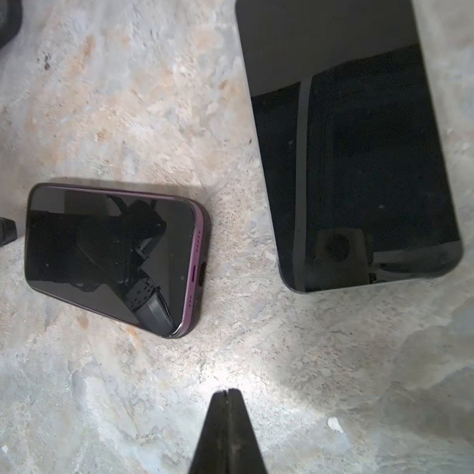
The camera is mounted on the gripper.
Q1. width of the phone at pixel (x=117, y=247)?
A1. 7.4 centimeters

Q2. The phone at pixel (x=117, y=247) — depth?
A2. 16.4 centimeters

